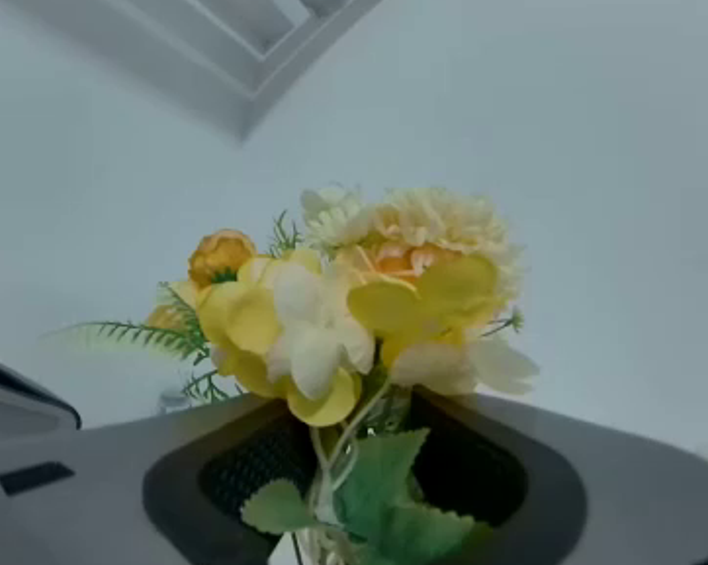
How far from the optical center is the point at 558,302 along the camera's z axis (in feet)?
1.176

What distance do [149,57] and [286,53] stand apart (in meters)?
0.414

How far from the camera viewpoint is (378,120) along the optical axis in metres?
0.545

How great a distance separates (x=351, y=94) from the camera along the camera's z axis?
1.943ft

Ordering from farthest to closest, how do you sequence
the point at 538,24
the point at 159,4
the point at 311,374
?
1. the point at 159,4
2. the point at 538,24
3. the point at 311,374

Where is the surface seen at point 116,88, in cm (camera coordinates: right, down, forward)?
(-53.0, -40.3, 46.4)

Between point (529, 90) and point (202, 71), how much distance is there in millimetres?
814

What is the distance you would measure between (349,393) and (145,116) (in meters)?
0.771

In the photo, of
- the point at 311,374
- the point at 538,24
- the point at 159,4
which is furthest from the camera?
the point at 159,4

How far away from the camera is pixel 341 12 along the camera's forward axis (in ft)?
2.168

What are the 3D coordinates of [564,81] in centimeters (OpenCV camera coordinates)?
(36.0, -33.6, 36.3)

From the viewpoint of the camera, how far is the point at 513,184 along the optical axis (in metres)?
0.403

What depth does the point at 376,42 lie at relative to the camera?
57.9cm

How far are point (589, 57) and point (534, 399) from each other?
58.0 centimetres

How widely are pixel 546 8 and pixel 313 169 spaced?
61.5cm

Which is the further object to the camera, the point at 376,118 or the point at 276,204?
the point at 276,204

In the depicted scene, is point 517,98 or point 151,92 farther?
point 151,92

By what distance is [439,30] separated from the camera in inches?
19.54

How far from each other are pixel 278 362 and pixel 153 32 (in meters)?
0.908

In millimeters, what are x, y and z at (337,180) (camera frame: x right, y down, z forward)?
(-35, -206, 575)

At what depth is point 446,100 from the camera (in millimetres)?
472

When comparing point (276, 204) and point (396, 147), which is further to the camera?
point (276, 204)

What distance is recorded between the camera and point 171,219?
2.005ft
